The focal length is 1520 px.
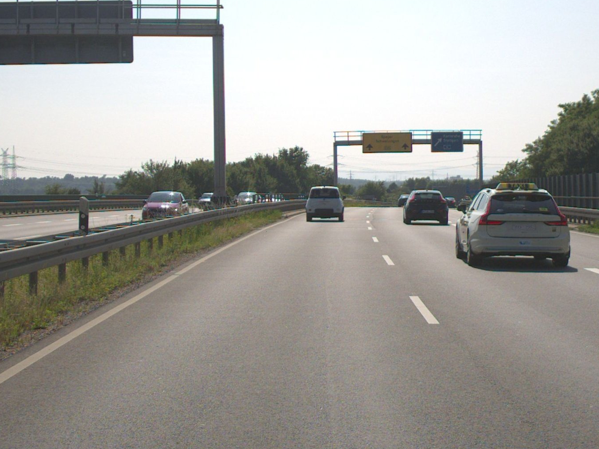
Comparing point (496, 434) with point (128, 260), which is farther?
point (128, 260)

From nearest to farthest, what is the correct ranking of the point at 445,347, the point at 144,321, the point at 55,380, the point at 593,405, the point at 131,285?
1. the point at 593,405
2. the point at 55,380
3. the point at 445,347
4. the point at 144,321
5. the point at 131,285

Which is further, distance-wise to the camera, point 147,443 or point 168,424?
point 168,424

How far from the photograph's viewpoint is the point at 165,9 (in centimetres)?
5145

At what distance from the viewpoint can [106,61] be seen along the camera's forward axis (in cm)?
5188

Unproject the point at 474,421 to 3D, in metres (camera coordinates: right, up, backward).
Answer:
(1.16, -1.30, -10.04)

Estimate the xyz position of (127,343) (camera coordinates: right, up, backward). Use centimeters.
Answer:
(-164, -113, -1455)

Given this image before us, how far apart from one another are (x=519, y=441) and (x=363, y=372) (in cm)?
330

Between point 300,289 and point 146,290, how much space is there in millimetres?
2223

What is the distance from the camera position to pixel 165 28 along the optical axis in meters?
50.9

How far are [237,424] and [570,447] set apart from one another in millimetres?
2234

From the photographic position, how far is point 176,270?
26217mm

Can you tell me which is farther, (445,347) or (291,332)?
(291,332)

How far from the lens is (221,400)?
1076 centimetres

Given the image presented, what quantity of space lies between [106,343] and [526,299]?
780 cm

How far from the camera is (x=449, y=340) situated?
15.1m

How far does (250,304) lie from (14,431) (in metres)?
9.86

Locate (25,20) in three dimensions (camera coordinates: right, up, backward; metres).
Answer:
(-9.19, 6.82, -51.19)

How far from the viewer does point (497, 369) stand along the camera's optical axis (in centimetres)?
1284

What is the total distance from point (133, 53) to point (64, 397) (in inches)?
1638

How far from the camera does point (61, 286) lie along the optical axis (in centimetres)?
2031

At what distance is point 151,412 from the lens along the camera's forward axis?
33.7 feet

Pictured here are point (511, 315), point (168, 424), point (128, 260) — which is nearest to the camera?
point (168, 424)
